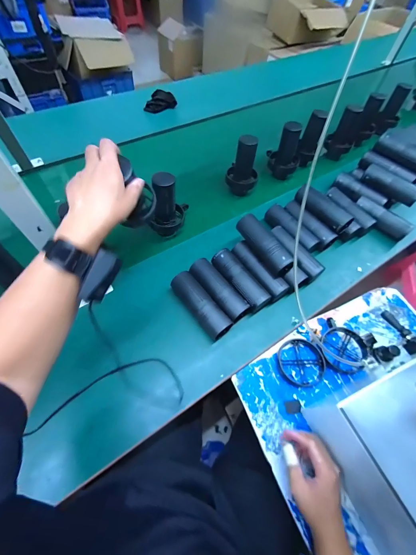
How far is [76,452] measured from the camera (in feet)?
1.49

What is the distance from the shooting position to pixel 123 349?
530 mm

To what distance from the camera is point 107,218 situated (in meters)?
0.34

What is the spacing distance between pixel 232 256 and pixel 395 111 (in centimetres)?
103.4

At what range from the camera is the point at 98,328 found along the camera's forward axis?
522mm

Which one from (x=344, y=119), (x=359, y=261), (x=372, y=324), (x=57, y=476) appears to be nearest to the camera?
(x=57, y=476)

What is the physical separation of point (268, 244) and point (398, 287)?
1369 mm

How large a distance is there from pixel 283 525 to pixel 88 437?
14.75 inches

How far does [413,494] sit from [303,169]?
0.89 m

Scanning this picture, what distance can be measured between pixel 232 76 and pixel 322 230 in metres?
1.01

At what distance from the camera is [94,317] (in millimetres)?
526

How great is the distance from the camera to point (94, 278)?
1.039ft

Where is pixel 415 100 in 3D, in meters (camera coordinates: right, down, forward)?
(1.020, -0.869, 1.211)

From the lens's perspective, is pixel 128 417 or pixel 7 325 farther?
pixel 128 417

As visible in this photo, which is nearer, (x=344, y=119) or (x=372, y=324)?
(x=372, y=324)

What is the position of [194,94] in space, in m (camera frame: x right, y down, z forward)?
(-0.059, -0.812, 1.094)

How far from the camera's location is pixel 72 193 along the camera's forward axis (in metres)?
0.35

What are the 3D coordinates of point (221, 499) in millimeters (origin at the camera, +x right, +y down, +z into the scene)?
(24, 379, 420)

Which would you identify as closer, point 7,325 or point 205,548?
point 7,325

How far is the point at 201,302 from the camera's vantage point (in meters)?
0.52

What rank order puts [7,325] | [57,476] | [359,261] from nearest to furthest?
[7,325], [57,476], [359,261]

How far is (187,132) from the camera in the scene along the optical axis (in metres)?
0.95

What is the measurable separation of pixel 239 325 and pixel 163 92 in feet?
3.33
